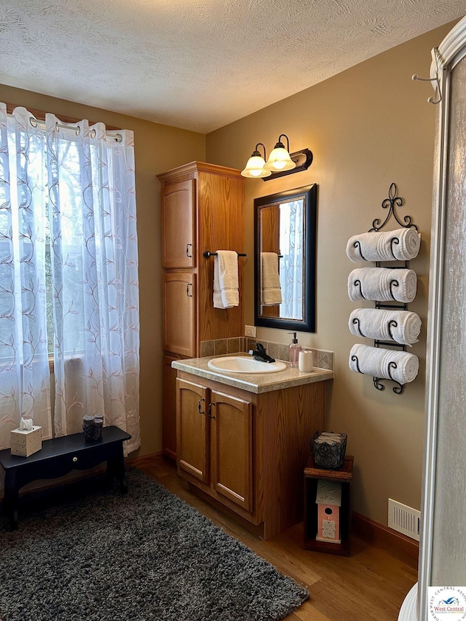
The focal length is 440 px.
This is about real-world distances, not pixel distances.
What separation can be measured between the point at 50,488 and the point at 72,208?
6.26 ft

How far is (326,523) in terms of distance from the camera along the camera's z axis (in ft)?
7.57

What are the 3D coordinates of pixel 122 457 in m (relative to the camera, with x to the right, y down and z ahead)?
(-0.73, 0.97, 2.89)

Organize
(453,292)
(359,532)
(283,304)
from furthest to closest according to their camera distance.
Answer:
(283,304)
(359,532)
(453,292)

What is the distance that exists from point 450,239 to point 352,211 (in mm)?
1495

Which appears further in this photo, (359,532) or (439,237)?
(359,532)

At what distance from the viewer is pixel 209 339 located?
3.13 m

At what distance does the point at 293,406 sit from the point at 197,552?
913 mm

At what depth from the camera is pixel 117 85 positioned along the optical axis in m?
2.75

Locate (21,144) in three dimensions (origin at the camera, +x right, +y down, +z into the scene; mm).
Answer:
(-1307, -1025, 2696)

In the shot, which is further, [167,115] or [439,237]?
[167,115]

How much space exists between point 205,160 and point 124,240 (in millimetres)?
1076

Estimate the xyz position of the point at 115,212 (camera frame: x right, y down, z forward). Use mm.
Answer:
(-835, -694, 3103)

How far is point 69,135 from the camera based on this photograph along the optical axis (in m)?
2.91

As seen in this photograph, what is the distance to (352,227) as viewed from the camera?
8.21 ft

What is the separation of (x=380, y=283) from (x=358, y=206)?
1.79ft

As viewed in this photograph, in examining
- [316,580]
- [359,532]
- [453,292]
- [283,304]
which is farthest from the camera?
[283,304]

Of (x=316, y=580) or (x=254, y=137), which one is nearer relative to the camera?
(x=316, y=580)

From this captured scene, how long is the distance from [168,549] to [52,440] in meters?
1.08

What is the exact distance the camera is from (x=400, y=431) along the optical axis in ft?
7.54

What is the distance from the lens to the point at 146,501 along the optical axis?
9.16 ft

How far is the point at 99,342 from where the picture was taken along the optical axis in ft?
10.0

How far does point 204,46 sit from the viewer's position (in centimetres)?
226
